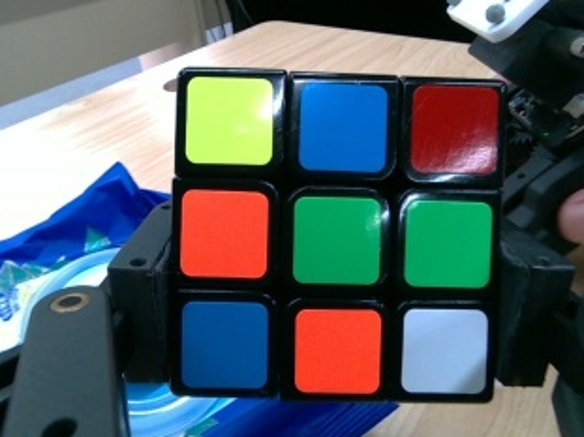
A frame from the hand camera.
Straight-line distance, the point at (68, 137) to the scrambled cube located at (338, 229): 385 mm.
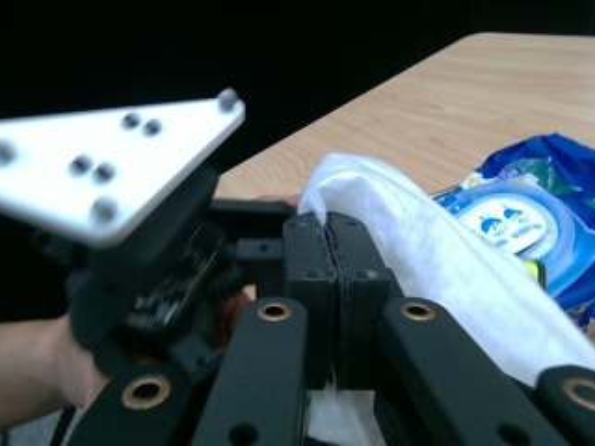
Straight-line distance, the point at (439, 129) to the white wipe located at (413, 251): 339 mm.
